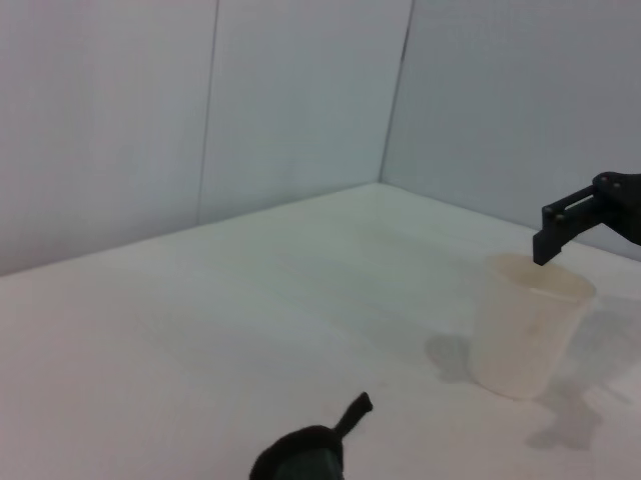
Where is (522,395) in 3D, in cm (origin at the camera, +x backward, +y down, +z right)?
(-40.3, 10.0, 13.6)

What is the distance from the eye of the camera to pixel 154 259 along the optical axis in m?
0.505

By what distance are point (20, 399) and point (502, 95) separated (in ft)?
2.228

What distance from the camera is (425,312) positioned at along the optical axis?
0.509 metres

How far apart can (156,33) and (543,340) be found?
37.7 centimetres

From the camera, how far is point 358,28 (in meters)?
0.745

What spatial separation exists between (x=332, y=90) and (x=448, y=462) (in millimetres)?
512

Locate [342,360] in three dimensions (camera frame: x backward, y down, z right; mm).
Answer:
(-410, 79, 19)

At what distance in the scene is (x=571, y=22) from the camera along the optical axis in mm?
733

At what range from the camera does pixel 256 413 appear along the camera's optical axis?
339 millimetres

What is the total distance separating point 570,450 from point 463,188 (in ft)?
1.745

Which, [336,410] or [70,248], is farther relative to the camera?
[70,248]

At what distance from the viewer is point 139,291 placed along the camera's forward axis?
17.59 inches

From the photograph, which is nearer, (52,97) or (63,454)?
(63,454)

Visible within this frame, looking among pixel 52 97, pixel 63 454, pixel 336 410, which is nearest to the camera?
pixel 63 454

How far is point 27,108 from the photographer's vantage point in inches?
17.09

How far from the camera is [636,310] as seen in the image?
2.000 feet

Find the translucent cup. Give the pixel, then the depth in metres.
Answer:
(525, 324), 0.381 metres
